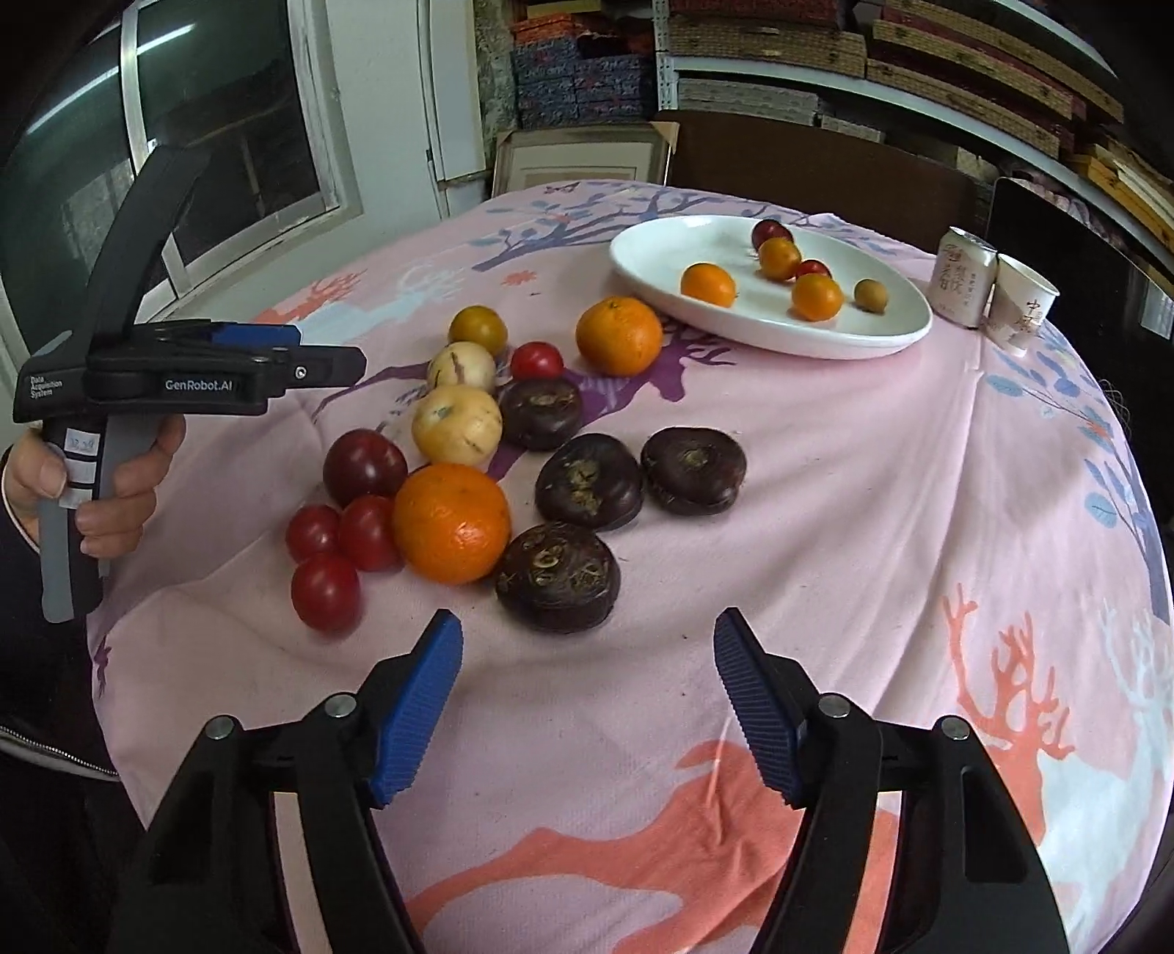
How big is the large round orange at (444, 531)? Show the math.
Real size: about 4.3 cm
Edges: (420, 574), (480, 471)
Size in pixels = sqrt((480 - 420)^2 + (574 - 471)^2) = 119 px
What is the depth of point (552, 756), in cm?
12.1
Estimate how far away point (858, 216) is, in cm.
82.2
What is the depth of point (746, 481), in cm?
19.5
